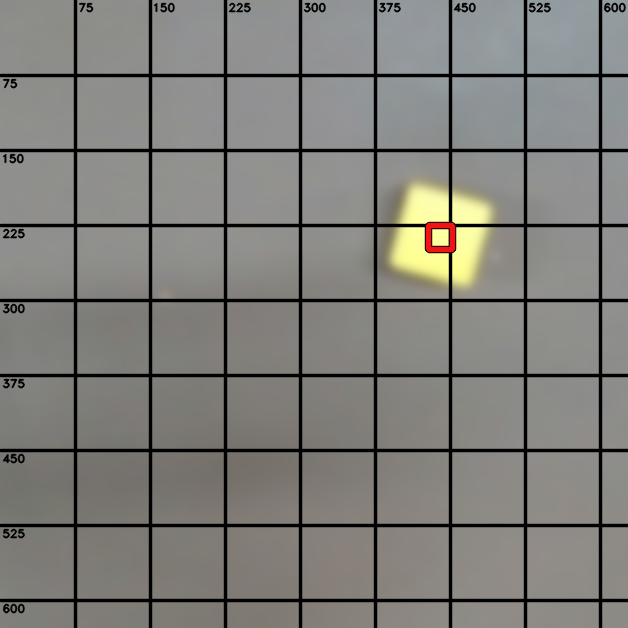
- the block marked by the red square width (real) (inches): 2.1
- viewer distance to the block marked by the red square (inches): 22.1
